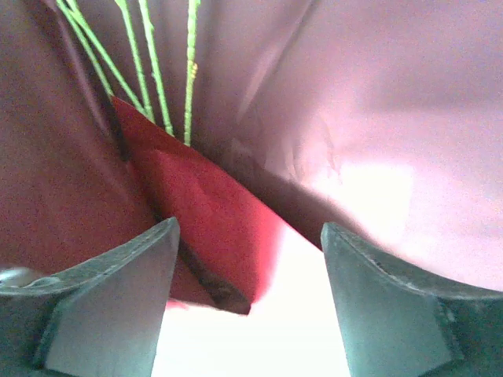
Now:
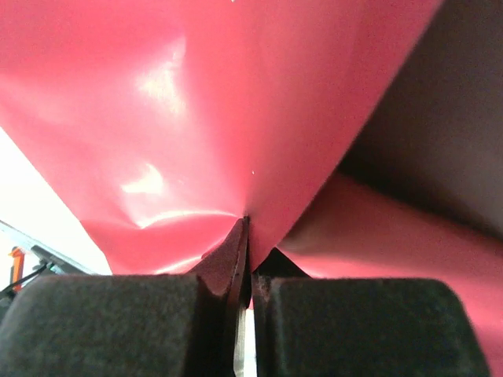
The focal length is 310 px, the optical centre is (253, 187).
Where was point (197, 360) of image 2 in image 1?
on the gripper
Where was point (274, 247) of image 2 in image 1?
on the gripper
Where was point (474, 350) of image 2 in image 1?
on the gripper
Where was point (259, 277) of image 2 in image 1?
on the gripper
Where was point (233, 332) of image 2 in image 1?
on the gripper
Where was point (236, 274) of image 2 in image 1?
on the gripper
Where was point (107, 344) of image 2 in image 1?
on the gripper
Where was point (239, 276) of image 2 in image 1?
on the gripper
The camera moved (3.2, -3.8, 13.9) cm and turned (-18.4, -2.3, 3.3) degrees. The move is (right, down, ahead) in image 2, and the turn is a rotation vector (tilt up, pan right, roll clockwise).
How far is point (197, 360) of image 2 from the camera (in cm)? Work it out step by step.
Same point in image 1: it moves with the camera, so can't triangulate
Depth by eye ≈ 3.8 cm
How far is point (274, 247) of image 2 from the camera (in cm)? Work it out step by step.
Same point in image 1: it moves with the camera, so can't triangulate
Depth by eye ≈ 10.4 cm
